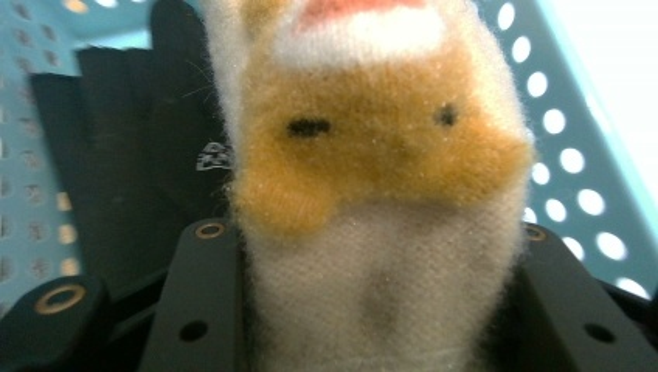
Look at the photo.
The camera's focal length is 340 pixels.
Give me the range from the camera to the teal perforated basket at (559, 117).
11.8 centimetres.

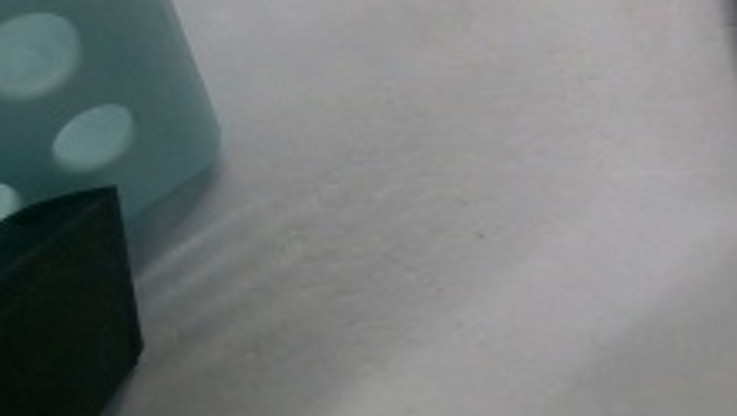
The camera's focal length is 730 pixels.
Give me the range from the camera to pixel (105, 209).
8.1 centimetres.

